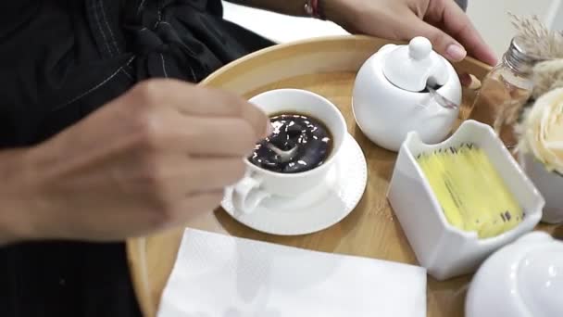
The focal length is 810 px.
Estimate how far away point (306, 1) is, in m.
0.87
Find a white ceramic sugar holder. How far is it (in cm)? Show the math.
Position in the image: (430, 215)
Opposite edges: (415, 252), (506, 148)
Apparent size = sqrt((506 - 415)^2 + (252 - 148)^2) = 138 px
Actual size ≈ 10.9 cm
Distance = focal length * actual size / apparent size = 810 * 10.9 / 138 = 64.0 cm
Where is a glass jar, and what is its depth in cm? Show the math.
Position in the image: (506, 93)
Opposite edges: (494, 131), (520, 39)
Apparent size = sqrt((520 - 494)^2 + (131 - 39)^2) = 96 px
Actual size ≈ 8.3 cm
Distance = focal length * actual size / apparent size = 810 * 8.3 / 96 = 70.0 cm
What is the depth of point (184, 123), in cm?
56.1
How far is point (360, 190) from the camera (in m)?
0.70
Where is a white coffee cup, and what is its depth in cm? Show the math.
Position in the image: (289, 182)
Opposite edges: (251, 212), (319, 95)
Apparent size = sqrt((319 - 251)^2 + (212 - 95)^2) = 135 px
Actual size ≈ 11.2 cm
Distance = focal length * actual size / apparent size = 810 * 11.2 / 135 = 67.2 cm
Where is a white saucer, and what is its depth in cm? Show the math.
Position in the image: (312, 201)
Opposite edges: (251, 227), (366, 173)
Apparent size = sqrt((366 - 251)^2 + (227 - 173)^2) = 127 px
Actual size ≈ 10.8 cm
Distance = focal length * actual size / apparent size = 810 * 10.8 / 127 = 68.9 cm
